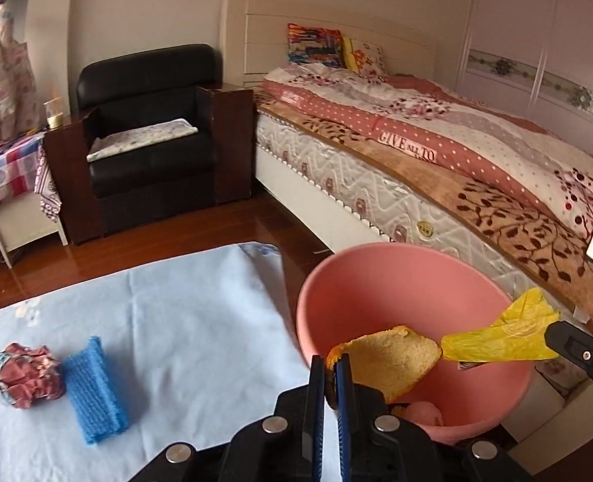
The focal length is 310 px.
Ranking point (245, 92) and point (396, 130) by distance from the camera, which comes out farther?
point (245, 92)

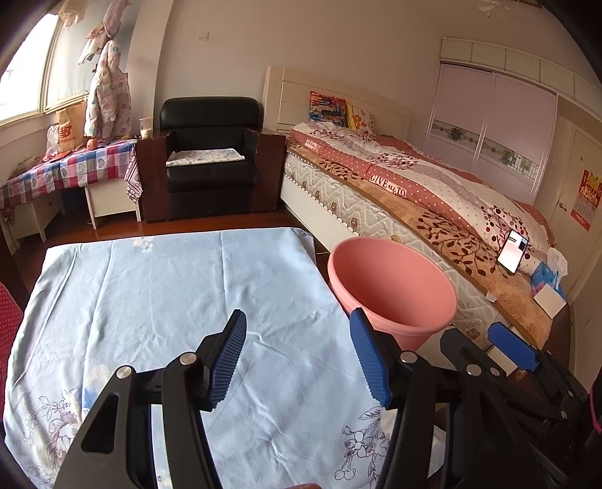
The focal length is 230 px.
Ranking point (392, 99) and point (488, 237) by distance from the camera, which comes out farther?
point (392, 99)

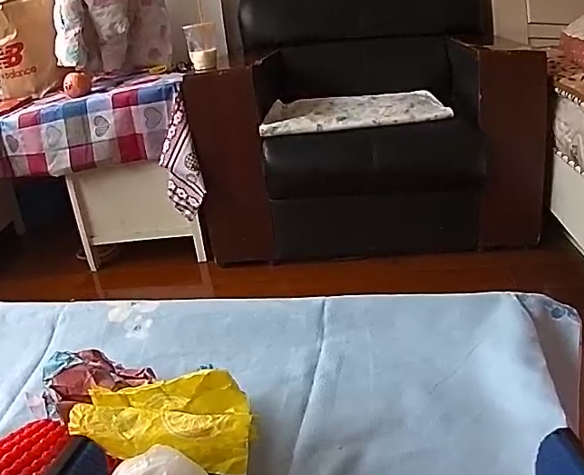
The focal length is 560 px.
Ranking point (537, 30) and point (384, 286) by distance from the camera, which comes out farther?
point (537, 30)

